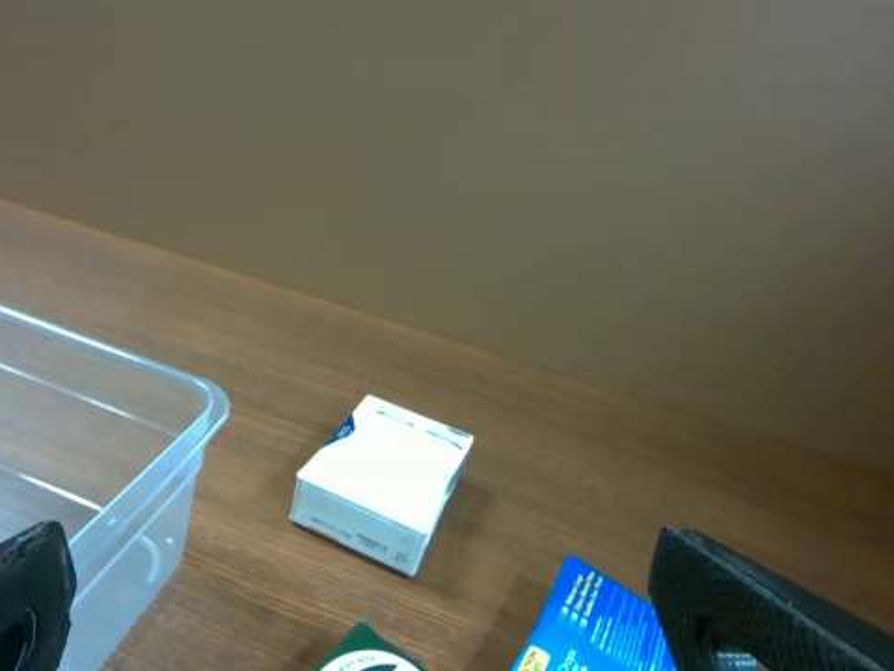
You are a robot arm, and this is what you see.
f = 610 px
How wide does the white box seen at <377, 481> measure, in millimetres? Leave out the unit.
79

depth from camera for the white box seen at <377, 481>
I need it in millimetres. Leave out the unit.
345

